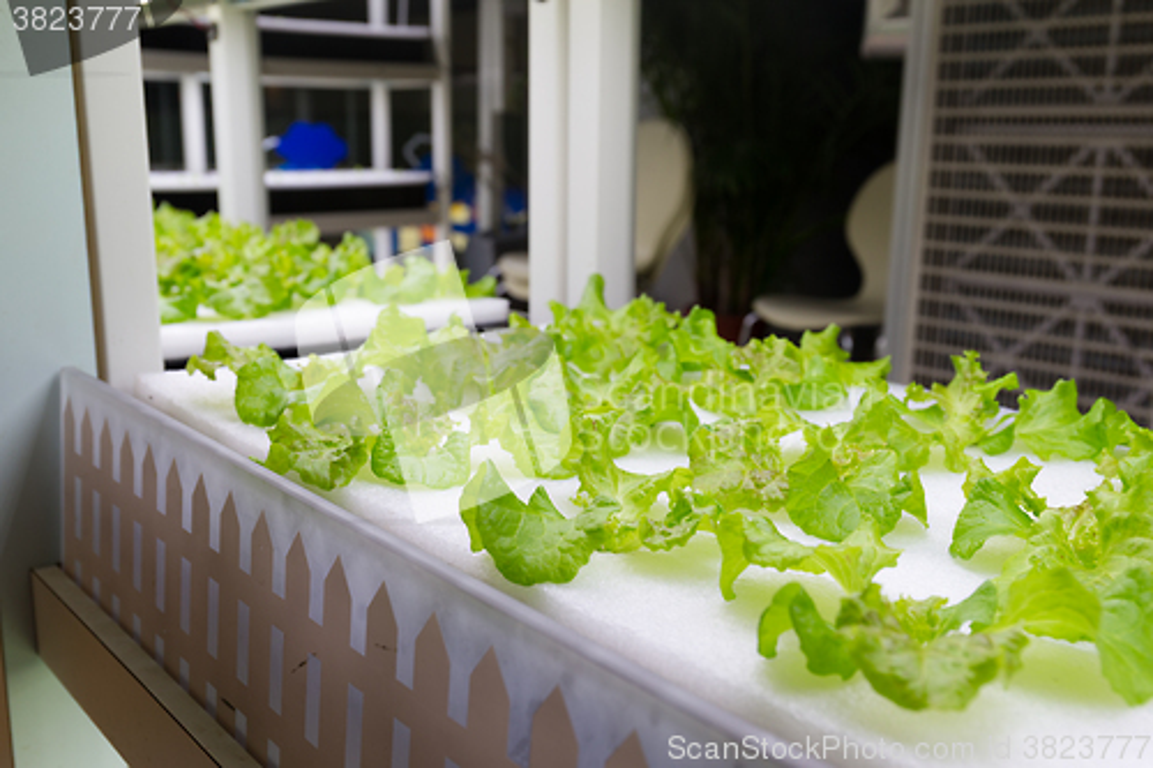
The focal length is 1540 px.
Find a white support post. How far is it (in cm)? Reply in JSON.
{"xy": [118, 211], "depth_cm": 182.3}
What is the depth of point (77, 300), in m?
1.807
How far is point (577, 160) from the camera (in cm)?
216.2
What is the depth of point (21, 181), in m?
1.757
